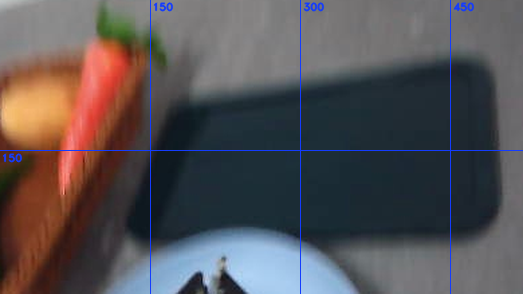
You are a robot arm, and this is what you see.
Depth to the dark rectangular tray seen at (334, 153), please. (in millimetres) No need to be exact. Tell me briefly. 442 mm from the camera.
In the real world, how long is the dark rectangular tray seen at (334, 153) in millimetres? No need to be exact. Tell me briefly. 270 mm or so.
